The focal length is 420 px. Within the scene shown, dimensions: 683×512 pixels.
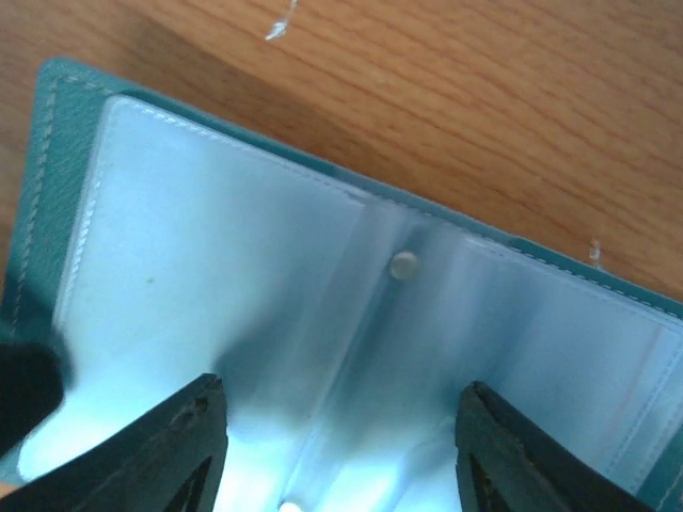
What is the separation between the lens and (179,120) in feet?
0.274

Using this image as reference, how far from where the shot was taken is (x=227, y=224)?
87 mm

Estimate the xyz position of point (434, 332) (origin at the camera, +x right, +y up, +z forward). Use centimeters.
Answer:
(2.0, -1.7, 9.0)

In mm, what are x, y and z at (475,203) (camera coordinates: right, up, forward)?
(30, 11, 94)

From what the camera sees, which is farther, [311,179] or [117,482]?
[311,179]

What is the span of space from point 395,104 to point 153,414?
0.255ft

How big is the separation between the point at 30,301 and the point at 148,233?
0.033m

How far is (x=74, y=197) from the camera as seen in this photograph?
0.087 meters

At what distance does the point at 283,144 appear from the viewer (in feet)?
0.302

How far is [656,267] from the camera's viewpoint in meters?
0.091

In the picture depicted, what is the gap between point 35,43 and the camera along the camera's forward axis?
10.0 centimetres

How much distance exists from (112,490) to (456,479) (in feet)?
0.241

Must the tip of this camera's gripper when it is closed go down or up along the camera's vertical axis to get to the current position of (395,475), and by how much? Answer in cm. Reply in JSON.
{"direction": "down", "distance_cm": 1.9}

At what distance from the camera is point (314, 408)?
0.095 metres

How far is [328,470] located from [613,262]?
8.1 cm

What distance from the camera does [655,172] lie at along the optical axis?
8.8 cm

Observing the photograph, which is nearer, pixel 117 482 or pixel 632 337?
pixel 117 482

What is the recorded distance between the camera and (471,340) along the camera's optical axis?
0.090m

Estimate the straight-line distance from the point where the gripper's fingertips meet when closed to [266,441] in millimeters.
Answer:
22

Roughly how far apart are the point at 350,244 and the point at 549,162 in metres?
0.047

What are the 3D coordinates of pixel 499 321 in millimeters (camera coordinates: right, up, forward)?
(34, -14, 88)

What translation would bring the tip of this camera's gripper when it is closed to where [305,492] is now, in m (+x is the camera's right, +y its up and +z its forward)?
(-0.010, -0.025, 0.004)

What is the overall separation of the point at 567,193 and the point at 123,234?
0.096 metres

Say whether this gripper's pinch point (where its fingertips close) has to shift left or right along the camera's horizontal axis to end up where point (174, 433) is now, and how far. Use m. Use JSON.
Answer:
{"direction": "left", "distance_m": 0.029}
